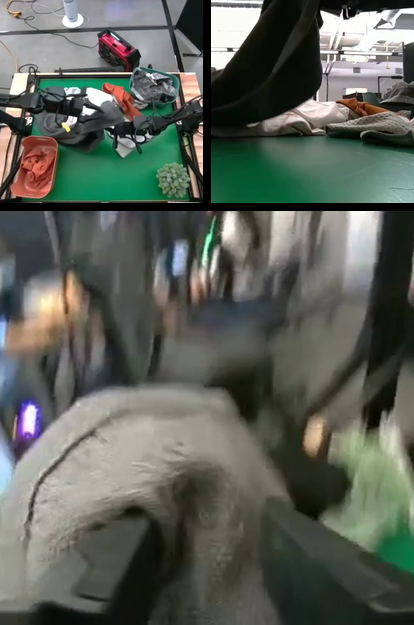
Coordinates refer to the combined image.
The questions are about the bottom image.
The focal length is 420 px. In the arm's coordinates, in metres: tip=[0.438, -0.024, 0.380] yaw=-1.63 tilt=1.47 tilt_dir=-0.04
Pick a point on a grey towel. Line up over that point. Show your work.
Grey towel: at (175, 456)
Where the gripper would land: (207, 538)
Gap right in the picture: about -0.005 m
Gap up in the picture: about 0.005 m
Picture right, in the arm's axes = (cos(yaw), sin(yaw)) = (cos(-1.63), sin(-1.63)) = (-0.059, -0.998)
Picture up, in the arm's axes = (-sin(yaw), cos(yaw)) = (0.998, -0.059)
Move = gap right * picture right + gap up * picture up = -0.005 * (-0.059, -0.998) + 0.005 * (0.998, -0.059) = (0.005, 0.005) m
Goal = tip + move = (0.438, -0.024) + (0.005, 0.005) = (0.443, -0.019) m
Length of the move = sqrt(0.005^2 + 0.005^2) = 0.007 m
Lined up before the move (within 0.02 m)? 0.007 < 0.02, so yes
